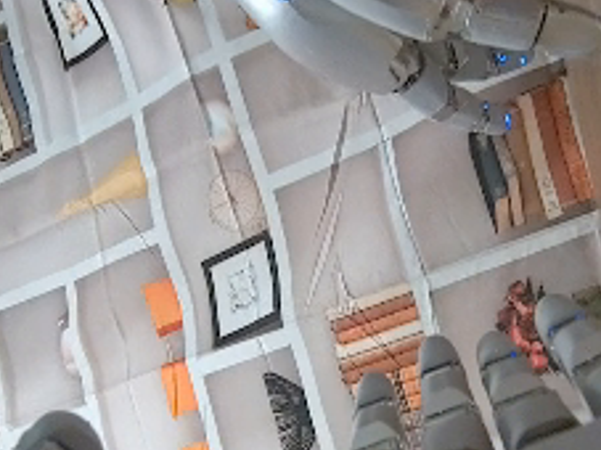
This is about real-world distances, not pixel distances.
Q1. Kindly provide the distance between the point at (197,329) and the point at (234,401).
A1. Around 95 millimeters.

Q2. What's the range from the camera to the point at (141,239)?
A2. Around 773 millimeters.

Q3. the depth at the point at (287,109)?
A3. Around 720 millimeters.

